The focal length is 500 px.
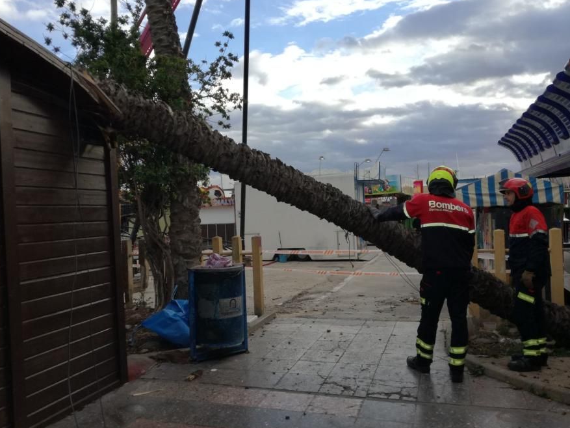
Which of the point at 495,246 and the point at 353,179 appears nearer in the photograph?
the point at 495,246

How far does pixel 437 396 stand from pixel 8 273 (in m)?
3.72

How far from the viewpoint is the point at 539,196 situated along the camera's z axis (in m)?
9.46

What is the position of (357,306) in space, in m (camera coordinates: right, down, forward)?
(1.50, 1.91, 10.32)

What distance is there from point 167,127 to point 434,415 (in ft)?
11.0

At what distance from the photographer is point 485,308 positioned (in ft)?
18.5

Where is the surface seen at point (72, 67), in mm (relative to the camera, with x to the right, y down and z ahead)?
(-1725, -1189, 4014)

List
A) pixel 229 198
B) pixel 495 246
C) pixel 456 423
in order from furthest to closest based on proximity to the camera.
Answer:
pixel 229 198, pixel 495 246, pixel 456 423

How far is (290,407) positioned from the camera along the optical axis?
14.2ft

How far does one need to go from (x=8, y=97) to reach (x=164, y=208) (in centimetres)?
374

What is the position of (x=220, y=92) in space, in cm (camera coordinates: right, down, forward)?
(-100, -188, 769)

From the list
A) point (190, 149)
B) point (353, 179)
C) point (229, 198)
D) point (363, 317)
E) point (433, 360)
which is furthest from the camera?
point (229, 198)

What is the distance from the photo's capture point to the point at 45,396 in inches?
158

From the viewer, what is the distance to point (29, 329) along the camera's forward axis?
3.87 metres

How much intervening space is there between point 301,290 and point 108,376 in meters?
8.55

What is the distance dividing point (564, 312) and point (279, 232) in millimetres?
17171

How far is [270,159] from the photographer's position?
16.3ft

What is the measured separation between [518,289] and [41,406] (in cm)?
455

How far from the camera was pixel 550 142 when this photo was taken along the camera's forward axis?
31.3 ft

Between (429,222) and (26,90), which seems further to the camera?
(429,222)

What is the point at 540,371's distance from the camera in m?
4.84

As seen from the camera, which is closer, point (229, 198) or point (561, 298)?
point (561, 298)

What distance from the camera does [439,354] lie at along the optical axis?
5808 millimetres
